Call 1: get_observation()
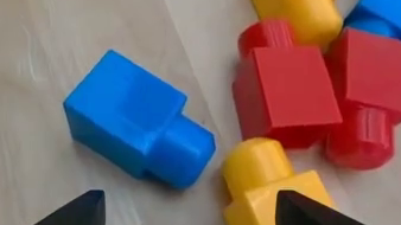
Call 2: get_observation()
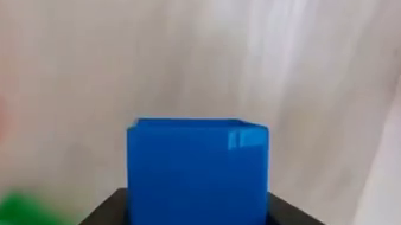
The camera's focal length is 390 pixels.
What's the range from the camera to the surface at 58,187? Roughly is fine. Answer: 18cm
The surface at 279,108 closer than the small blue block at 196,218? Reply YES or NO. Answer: NO
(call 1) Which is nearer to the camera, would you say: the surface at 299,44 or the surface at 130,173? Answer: The surface at 130,173
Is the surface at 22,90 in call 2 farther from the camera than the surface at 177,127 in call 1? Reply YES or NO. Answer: YES
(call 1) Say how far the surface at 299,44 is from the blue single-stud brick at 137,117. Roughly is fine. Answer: 9cm
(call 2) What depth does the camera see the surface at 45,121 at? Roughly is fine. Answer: 18cm
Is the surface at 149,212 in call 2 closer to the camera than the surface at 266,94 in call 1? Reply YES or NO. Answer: YES
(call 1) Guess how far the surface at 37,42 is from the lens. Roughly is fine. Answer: 18cm
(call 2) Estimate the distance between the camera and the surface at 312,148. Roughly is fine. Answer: 18cm
